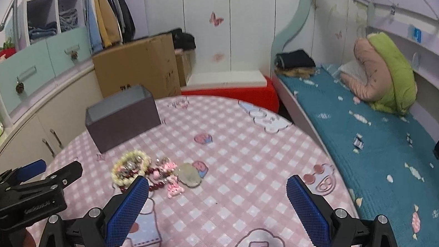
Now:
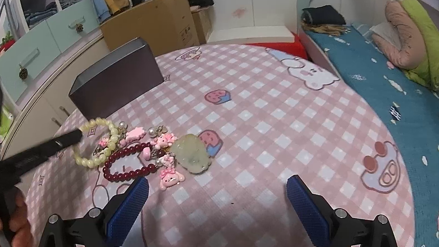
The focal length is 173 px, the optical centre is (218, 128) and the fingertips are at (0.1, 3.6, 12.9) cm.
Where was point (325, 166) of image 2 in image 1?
[275, 181]
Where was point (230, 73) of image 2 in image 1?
[212, 121]
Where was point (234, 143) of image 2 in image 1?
[215, 169]
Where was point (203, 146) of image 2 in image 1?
[196, 170]
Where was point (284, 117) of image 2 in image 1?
[248, 152]
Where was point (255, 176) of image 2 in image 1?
[230, 188]
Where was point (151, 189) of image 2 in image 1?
[161, 198]
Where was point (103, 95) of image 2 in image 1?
[113, 130]
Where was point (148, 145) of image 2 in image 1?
[157, 170]
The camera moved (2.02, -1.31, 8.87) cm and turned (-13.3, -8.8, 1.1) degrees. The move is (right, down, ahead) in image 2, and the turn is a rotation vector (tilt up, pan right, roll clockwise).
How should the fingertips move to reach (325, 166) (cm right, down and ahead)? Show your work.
Match in image 1: (275, 181)
Lens distortion: noticeable, but triangulation still works here
With the camera's turn undone = (275, 181) rotated by (13.3, 8.8, -1.1) degrees = (304, 140)
Disparity in y = 140 - 166 = -26 px
Pixels from centre = 140 - 128 = 12 px
Depth = (focal length × move down - pixels from centre × move ahead) / disparity = (173 × (-1.31) - 12 × 8.87) / (-26) = (-226.63 - 106.44) / (-26) = -333.07 / (-26) = 12.8 cm
Right of the camera ≈ 9.3 cm
Down from the camera ≈ 3.3 cm
From the fingertips = (right, down, depth) - fingertips = (9.3, 3.3, 12.8) - (0.1, 3.6, 12.9) = (9.2, -0.3, -0.1) cm
If I closed now, would that point be between the fingertips? no
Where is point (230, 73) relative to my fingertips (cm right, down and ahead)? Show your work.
Match in image 1: (212, 121)
Lens distortion: small
With the camera's turn undone = (212, 121) rotated by (13.3, 8.8, -1.1) degrees = (239, 79)
Disparity in x = 239 - 230 = 9 px, too small to triangulate
Depth by eye ≈ 23.2 cm
Right of the camera ≈ 1.7 cm
Down from the camera ≈ -7.7 cm
From the fingertips = (right, down, depth) - fingertips = (1.7, -7.7, 23.2) - (0.1, 3.6, 12.9) = (1.6, -11.3, 10.3) cm
If I closed now, would that point be between the fingertips? no
